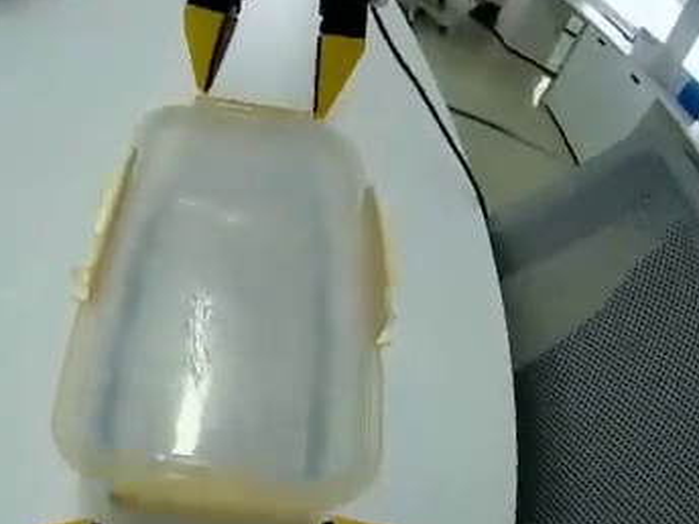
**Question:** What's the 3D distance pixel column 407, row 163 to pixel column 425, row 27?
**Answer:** About 118.4 in apart.

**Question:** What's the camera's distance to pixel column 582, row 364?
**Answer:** 10.5 in from the camera.

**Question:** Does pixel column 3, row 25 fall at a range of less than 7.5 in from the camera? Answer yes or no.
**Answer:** No

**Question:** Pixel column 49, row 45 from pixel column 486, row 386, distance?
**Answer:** I get 18.7 in.

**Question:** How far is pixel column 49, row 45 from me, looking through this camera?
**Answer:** Estimated at 12.2 in.

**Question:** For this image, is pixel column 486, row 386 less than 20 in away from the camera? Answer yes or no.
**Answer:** Yes

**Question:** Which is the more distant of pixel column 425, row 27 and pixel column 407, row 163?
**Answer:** Looks like pixel column 425, row 27.

